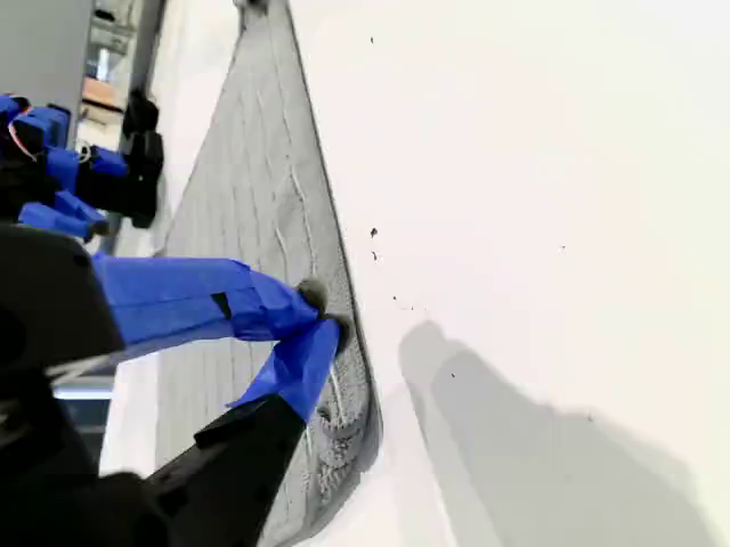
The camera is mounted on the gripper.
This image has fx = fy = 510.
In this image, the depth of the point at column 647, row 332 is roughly ten centimetres.
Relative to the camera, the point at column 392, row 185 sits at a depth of seventeen centimetres.
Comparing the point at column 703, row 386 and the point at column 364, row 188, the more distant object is the point at column 364, row 188.
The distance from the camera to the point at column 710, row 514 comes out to nine centimetres.
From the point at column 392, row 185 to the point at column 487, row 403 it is eight centimetres.
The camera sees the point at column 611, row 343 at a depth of ten centimetres.
